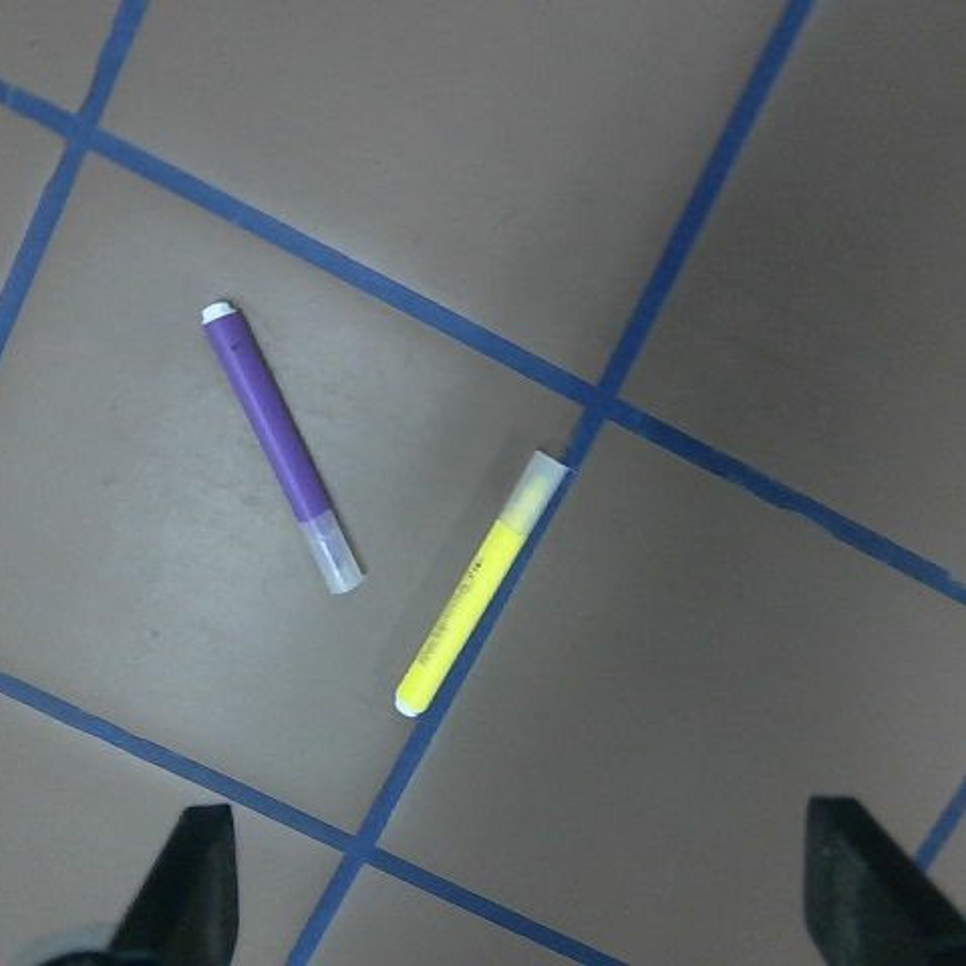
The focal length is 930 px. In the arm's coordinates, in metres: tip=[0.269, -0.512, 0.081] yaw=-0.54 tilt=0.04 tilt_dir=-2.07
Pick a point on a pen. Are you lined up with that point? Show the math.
Pen: pixel (228, 333)
Where the gripper would land: (470, 541)
Error right in the picture ≈ -0.098 m
Error up in the picture ≈ 0.089 m
Picture right, in the arm's axes = (cos(yaw), sin(yaw)) = (cos(-0.54), sin(-0.54)) = (0.858, -0.514)
Picture up, in the arm's axes = (-sin(yaw), cos(yaw)) = (0.514, 0.858)
Move = error right * picture right + error up * picture up = -0.098 * (0.858, -0.514) + 0.089 * (0.514, 0.858) = (-0.038, 0.127) m
New position = tip + move = (0.269, -0.512) + (-0.038, 0.127) = (0.231, -0.385) m
Distance to move = sqrt((-0.038)^2 + 0.127^2) = 0.133 m
Lined up (within 0.02 m)? 0.133 >= 0.02, so no
